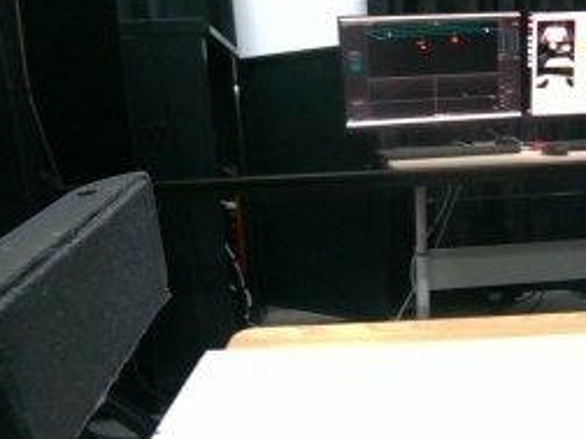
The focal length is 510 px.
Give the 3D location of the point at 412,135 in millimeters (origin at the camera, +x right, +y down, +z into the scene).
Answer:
(457, -318, 1871)

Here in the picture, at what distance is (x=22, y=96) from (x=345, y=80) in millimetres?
950

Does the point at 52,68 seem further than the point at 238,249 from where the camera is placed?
No

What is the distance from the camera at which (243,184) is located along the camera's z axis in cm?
122.4

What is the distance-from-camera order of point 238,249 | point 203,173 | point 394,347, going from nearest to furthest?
point 394,347
point 203,173
point 238,249

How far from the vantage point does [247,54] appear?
2372 mm

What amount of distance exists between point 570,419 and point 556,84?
165.4 cm

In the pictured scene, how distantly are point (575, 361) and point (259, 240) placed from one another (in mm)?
1938

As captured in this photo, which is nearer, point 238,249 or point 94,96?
point 94,96

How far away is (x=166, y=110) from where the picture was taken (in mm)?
1602

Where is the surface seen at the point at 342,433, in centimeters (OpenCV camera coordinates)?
(3.6, 14.9, 35.1)

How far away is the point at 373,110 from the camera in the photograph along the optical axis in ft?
5.769

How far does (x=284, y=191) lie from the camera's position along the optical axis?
121.3 cm

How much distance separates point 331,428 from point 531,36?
172.4 centimetres

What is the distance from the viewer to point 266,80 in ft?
7.079

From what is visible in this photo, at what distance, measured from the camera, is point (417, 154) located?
1611 millimetres

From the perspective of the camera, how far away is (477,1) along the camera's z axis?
2170mm

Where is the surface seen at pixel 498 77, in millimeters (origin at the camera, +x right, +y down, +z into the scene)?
(732, -506, 1700)

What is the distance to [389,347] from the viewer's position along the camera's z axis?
0.477m

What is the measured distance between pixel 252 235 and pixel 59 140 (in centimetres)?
102.3

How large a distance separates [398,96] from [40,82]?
1068mm

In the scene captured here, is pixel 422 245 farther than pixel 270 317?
No

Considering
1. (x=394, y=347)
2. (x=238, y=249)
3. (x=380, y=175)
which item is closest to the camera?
(x=394, y=347)
